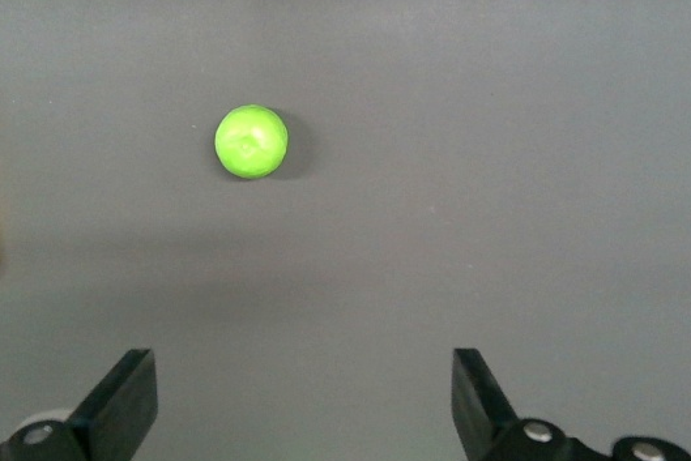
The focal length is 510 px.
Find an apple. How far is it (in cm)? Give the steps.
Position in the image: (252, 141)
Edges: (214, 142), (289, 142)
Span in the image = 289 - 214 = 75 px
Actual span ≈ 7.6 cm
Depth = focal length · actual span / span in the image = 510 · 7.6 / 75 = 51.7 cm
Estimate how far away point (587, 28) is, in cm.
54.9
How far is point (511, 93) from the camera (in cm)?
56.3
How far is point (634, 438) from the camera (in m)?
0.101
